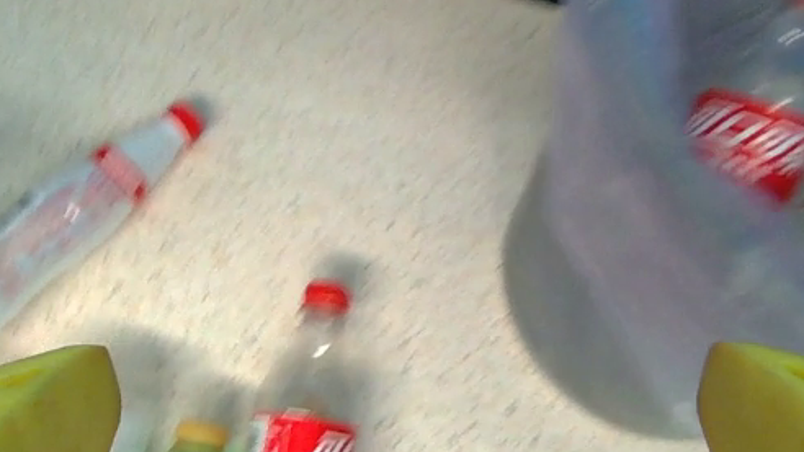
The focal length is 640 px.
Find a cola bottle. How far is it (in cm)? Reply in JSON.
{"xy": [301, 429], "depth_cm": 34.7}
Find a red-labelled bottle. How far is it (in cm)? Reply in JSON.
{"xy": [763, 126], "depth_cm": 30.8}
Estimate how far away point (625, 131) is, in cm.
18.7
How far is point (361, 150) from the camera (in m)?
0.496
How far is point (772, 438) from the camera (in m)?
0.077
